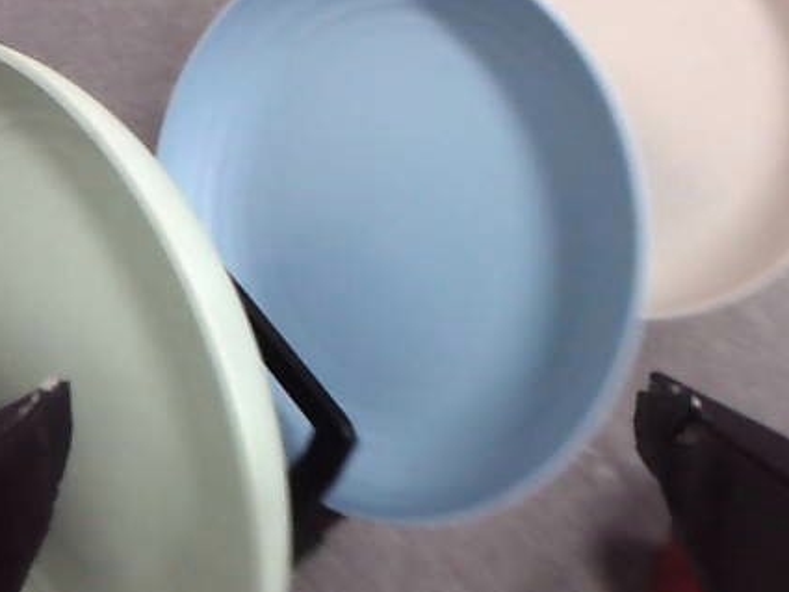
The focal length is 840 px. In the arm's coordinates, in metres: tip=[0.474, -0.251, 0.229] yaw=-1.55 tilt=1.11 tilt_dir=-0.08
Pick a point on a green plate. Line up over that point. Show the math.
Green plate: at (12, 308)
Going straight down, the gripper lands: below the image
Error right in the image ~ -0.085 m
Error up in the image ~ 0.085 m
Image right, in the arm's axes = (cos(yaw), sin(yaw)) = (cos(-1.55), sin(-1.55)) = (0.021, -1.000)
Image up, in the arm's axes = (-sin(yaw), cos(yaw)) = (1.000, 0.021)
Move = error right * image right + error up * image up = -0.085 * (0.021, -1.000) + 0.085 * (1.000, 0.021) = (0.083, 0.087) m
Target = tip + move = (0.474, -0.251) + (0.083, 0.087) = (0.557, -0.164) m
Length of the move = sqrt(0.083**2 + 0.087**2) = 0.120 m
Lined up already (within 0.02 m)? 0.120 >= 0.02, so no
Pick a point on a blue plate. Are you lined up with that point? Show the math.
Blue plate: at (401, 216)
Going straight down, the gripper lands: below the image
Error right in the image ~ 0.037 m
Error up in the image ~ 0.147 m
Image right, in the arm's axes = (cos(yaw), sin(yaw)) = (cos(-1.55), sin(-1.55)) = (0.021, -1.000)
Image up, in the arm's axes = (-sin(yaw), cos(yaw)) = (1.000, 0.021)
Move = error right * image right + error up * image up = 0.037 * (0.021, -1.000) + 0.147 * (1.000, 0.021) = (0.148, -0.034) m
Target = tip + move = (0.474, -0.251) + (0.148, -0.034) = (0.622, -0.285) m
Length of the move = sqrt(0.148**2 + (-0.034)**2) = 0.152 m
Lined up (within 0.02 m)? 0.152 >= 0.02, so no
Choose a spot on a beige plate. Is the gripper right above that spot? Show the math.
Beige plate: at (698, 67)
Going straight down, the gripper lands: below the image
Error right in the image ~ 0.177 m
Error up in the image ~ 0.249 m
Image right, in the arm's axes = (cos(yaw), sin(yaw)) = (cos(-1.55), sin(-1.55)) = (0.021, -1.000)
Image up, in the arm's axes = (-sin(yaw), cos(yaw)) = (1.000, 0.021)
Move = error right * image right + error up * image up = 0.177 * (0.021, -1.000) + 0.249 * (1.000, 0.021) = (0.253, -0.172) m
Target = tip + move = (0.474, -0.251) + (0.253, -0.172) = (0.727, -0.423) m
Length of the move = sqrt(0.253**2 + (-0.172)**2) = 0.306 m
Lined up (within 0.02 m)? 0.306 >= 0.02, so no
